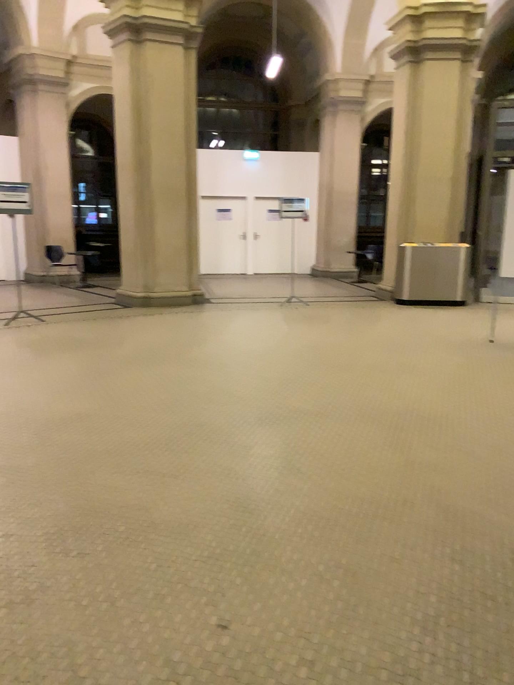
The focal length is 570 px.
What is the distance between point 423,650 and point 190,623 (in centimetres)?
77

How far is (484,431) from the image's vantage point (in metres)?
3.78

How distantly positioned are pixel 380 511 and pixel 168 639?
4.06 feet

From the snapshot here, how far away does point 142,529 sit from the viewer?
252cm

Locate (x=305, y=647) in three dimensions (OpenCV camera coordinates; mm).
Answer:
(159, 1011, 1834)

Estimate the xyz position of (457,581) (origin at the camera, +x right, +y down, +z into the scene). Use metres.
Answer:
(0.78, 0.95, 2.19)

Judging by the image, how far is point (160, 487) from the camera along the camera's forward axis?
115 inches

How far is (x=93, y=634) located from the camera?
1.88 metres

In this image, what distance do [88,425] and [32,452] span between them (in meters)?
0.49

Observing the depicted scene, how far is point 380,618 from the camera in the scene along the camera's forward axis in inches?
77.6

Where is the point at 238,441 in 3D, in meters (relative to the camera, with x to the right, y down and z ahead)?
(-0.11, 0.67, 3.56)

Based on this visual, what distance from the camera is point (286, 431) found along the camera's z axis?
375 centimetres

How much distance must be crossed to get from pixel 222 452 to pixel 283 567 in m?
1.19

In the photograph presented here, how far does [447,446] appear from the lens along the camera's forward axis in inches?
138

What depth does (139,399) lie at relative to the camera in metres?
4.34

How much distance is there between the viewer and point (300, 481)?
9.92 ft

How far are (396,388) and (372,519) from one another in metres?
2.20

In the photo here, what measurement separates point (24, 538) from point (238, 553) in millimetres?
930
